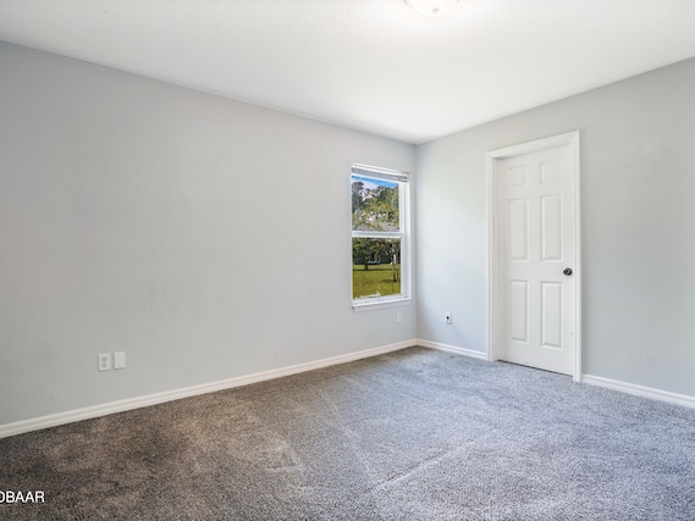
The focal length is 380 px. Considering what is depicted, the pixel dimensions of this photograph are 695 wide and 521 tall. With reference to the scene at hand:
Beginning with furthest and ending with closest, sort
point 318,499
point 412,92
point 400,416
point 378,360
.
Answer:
point 378,360 > point 412,92 > point 400,416 > point 318,499

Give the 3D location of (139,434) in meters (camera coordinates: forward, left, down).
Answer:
(2.32, 1.28, 1.08)

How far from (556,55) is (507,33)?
0.52 metres

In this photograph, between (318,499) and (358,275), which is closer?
(318,499)

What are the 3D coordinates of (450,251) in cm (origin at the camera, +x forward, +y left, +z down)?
(434, -115, -10)

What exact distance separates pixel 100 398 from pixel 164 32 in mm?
2424

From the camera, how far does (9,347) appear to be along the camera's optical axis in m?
2.29

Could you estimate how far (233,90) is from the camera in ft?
10.1

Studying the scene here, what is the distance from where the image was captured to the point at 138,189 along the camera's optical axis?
108 inches

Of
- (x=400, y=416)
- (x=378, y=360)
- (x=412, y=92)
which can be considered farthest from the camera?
(x=378, y=360)

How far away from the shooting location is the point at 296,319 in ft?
11.8

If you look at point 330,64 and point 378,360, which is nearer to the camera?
point 330,64

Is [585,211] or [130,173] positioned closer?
[130,173]

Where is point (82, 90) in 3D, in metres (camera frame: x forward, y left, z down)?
(2.55, 1.80, -1.15)

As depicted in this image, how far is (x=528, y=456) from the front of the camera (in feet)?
6.90

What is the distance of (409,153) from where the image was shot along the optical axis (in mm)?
4597

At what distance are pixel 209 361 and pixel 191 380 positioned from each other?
189 mm

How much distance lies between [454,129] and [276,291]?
101 inches

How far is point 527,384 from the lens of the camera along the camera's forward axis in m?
3.27

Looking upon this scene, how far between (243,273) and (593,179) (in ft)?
9.91

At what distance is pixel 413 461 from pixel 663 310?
2.24 metres

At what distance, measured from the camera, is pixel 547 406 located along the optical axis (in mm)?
2802

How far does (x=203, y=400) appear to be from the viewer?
9.45 ft
